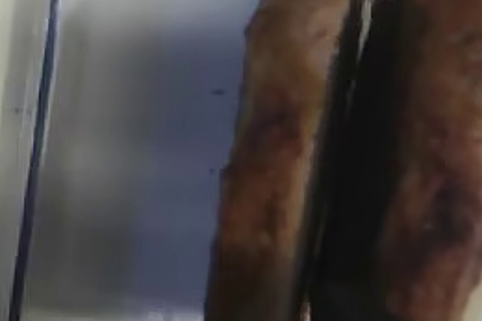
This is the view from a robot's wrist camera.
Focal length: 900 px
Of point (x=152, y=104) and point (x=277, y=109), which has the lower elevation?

Point (x=152, y=104).

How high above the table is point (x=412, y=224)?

0.093 metres.

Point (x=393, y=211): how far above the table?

0.090 metres.

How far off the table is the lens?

0.221 metres.

